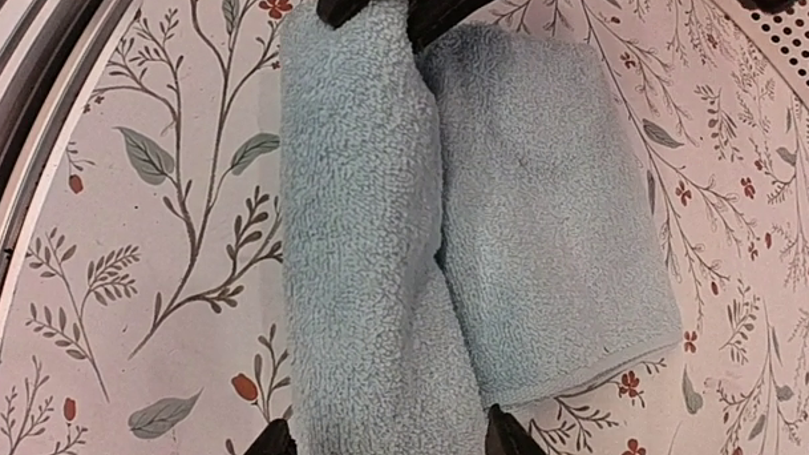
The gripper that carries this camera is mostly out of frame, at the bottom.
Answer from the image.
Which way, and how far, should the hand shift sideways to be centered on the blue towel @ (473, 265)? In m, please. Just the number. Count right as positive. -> 0.03
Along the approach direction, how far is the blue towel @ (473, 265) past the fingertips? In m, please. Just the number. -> 0.07
